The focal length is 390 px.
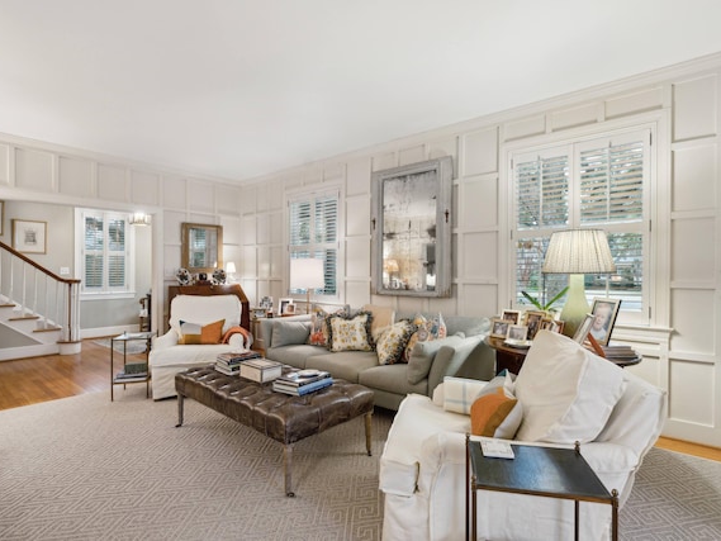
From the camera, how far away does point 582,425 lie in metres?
1.41

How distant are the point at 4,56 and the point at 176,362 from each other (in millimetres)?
2680

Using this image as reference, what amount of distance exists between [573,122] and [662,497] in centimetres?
277

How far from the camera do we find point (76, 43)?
2599 millimetres

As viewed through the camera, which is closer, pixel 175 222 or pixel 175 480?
pixel 175 480

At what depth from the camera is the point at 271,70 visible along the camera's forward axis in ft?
9.56

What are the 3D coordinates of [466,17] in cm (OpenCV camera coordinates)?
(63, -151, 229)

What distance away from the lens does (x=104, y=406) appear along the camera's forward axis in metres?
3.59

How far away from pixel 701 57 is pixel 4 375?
7.49 meters

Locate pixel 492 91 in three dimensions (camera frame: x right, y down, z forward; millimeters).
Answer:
(1104, -1493, 3206)

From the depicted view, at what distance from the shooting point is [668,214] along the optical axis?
281 cm

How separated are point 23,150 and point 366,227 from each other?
3.99 meters

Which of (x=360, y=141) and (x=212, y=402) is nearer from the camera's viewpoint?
(x=212, y=402)

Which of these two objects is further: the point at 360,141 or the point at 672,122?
the point at 360,141

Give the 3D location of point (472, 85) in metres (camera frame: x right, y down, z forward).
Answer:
(0.90, -1.50, 3.11)

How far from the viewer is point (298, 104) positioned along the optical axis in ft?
11.5

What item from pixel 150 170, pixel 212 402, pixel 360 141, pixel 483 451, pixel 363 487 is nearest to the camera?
pixel 483 451

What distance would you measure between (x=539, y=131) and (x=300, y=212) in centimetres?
325

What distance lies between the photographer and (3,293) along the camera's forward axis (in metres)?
5.85

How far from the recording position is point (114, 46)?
2.63 meters

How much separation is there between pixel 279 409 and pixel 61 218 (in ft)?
22.2

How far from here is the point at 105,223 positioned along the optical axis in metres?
7.35

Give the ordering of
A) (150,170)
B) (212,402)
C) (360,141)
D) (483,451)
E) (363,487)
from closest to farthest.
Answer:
1. (483,451)
2. (363,487)
3. (212,402)
4. (360,141)
5. (150,170)
